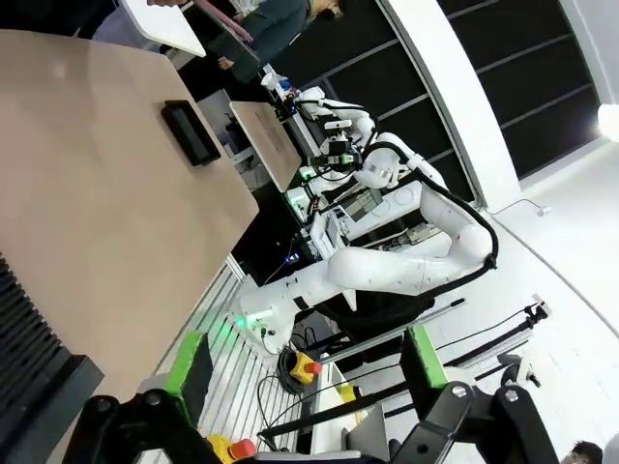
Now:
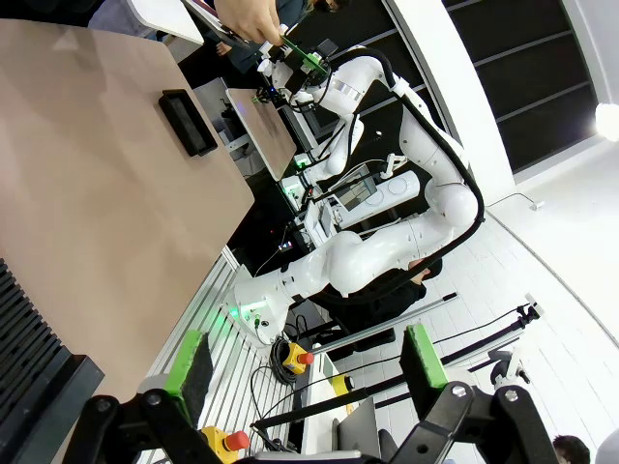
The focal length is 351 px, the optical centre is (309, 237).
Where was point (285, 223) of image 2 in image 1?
[292, 235]
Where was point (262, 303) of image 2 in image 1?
[268, 312]
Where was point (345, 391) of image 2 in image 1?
[353, 398]
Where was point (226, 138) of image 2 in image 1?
[231, 151]
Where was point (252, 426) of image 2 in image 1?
[259, 435]
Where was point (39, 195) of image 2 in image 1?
[42, 200]
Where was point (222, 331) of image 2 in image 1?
[228, 340]
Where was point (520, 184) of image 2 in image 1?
[526, 190]
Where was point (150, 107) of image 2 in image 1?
[152, 117]
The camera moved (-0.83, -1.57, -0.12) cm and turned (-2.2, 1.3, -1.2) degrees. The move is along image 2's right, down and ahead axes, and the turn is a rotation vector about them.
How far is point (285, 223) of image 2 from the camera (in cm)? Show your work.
Same point in image 1: (292, 235)
Lens distortion: small
Corrected for the turn = (292, 235) rotated by (2.2, -1.3, 1.2) degrees = (284, 221)
Parallax in y = 221 − 223 = -2 px, too small to triangulate
Estimated depth ≈ 206.5 cm
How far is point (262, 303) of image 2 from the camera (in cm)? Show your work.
Same point in image 1: (268, 312)
Lens distortion: small
Corrected for the turn = (268, 312) rotated by (2.2, -1.3, 1.2) degrees = (259, 297)
Parallax in y = 297 − 303 = -6 px, too small to triangulate
Estimated depth ≈ 95.2 cm
